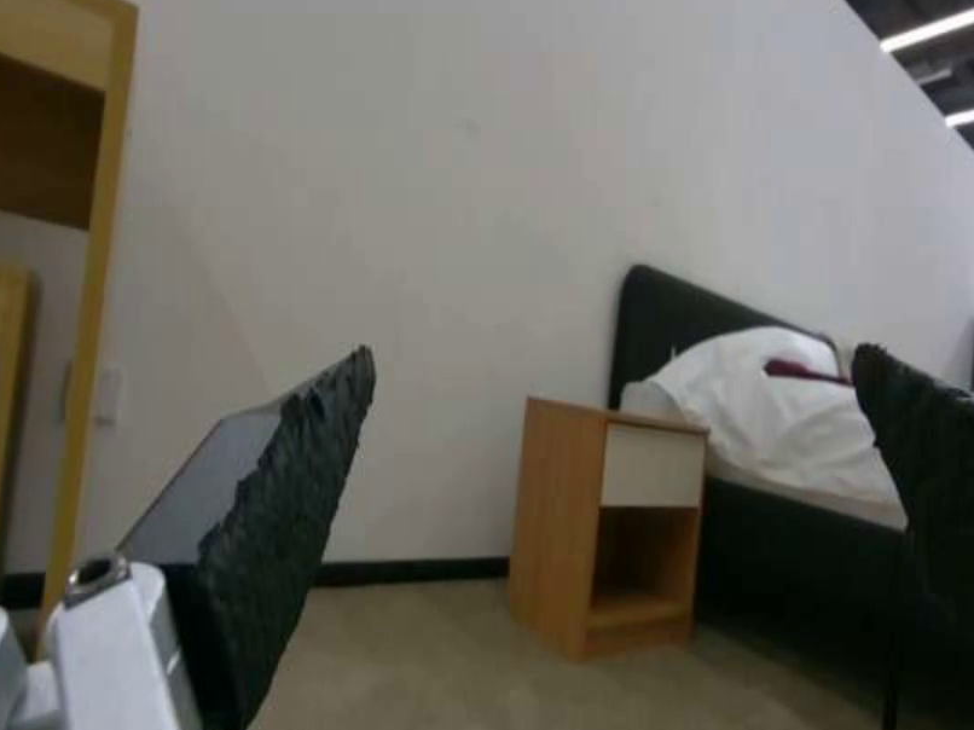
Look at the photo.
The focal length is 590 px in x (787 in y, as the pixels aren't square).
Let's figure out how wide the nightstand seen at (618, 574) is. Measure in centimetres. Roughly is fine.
49
